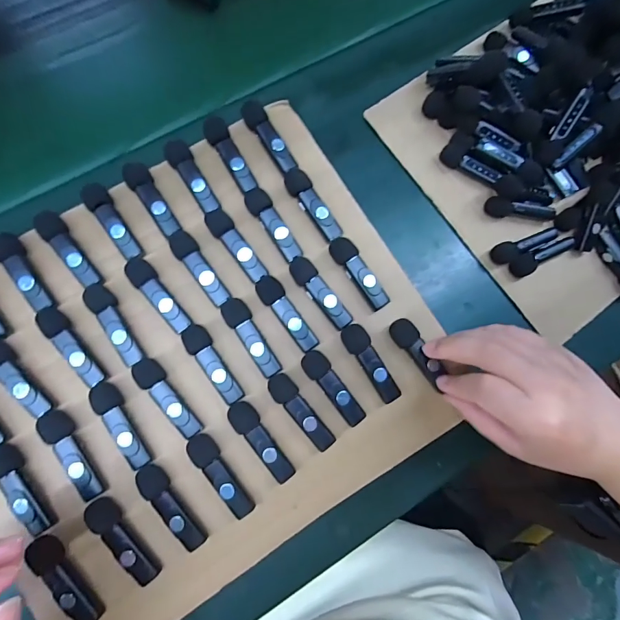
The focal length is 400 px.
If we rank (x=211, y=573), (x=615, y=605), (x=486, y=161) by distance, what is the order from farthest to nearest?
(x=615, y=605), (x=486, y=161), (x=211, y=573)

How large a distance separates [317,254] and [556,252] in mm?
233

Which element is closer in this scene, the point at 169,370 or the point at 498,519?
the point at 169,370

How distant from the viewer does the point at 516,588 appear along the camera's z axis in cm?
97.8

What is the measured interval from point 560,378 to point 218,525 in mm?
255

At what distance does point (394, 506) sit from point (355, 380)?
0.12 metres

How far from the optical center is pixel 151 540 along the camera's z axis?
0.28 meters

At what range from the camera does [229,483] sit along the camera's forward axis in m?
0.28

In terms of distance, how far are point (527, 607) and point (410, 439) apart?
1014mm

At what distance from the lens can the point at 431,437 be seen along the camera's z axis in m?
0.31

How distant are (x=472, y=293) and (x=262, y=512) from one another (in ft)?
0.87

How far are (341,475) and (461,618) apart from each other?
14.4 cm

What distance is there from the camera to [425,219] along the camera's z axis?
0.38 metres

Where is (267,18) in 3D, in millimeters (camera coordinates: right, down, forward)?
(-46, -319, 433)

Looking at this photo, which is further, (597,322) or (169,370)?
(597,322)

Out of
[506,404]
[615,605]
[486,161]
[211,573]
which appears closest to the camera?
[506,404]

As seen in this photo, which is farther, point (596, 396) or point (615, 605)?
point (615, 605)

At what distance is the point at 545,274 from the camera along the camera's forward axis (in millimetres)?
378

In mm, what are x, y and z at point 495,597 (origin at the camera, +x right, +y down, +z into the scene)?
(169, 261, 360)

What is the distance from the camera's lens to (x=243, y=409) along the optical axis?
11.35 inches

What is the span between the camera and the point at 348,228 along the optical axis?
326mm

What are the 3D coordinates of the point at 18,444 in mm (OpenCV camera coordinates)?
(-205, 94, 278)

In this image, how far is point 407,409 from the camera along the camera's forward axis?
30.7 centimetres
